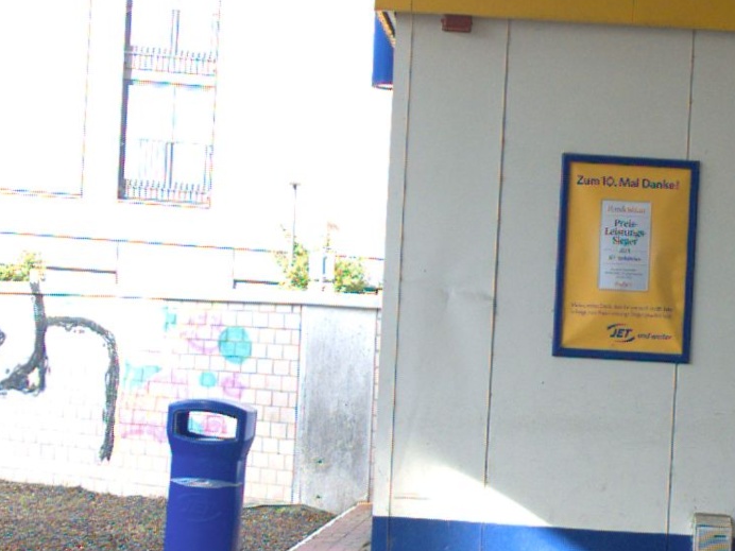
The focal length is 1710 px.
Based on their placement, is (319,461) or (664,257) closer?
(664,257)

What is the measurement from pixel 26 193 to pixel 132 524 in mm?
28471

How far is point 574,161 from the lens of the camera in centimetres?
923

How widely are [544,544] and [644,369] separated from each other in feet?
3.43

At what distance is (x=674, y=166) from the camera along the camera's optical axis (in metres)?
9.17

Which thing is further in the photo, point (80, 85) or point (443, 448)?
point (80, 85)

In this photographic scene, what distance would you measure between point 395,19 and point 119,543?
3.49m

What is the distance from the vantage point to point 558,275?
9193 mm

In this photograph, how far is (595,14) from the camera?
9137 millimetres

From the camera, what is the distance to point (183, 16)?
4087cm

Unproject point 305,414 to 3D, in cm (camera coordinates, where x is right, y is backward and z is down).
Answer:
(-51, -1423, 109)

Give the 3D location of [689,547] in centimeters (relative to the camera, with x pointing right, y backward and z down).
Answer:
(174, -910, 140)

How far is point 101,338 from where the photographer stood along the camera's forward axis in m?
16.0

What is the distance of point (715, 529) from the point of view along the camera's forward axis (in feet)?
29.4

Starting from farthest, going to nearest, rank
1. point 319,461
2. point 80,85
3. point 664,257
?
point 80,85 > point 319,461 > point 664,257

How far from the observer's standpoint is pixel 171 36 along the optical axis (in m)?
40.6

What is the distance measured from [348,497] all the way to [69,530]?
2.94m

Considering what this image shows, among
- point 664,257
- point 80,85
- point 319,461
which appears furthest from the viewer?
point 80,85

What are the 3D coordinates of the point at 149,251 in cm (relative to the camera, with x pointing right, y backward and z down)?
(-496, -4023, -51)

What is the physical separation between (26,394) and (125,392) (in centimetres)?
141

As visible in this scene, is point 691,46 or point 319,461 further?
point 319,461

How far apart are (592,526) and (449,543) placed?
2.53 feet

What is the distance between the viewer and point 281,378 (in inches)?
567
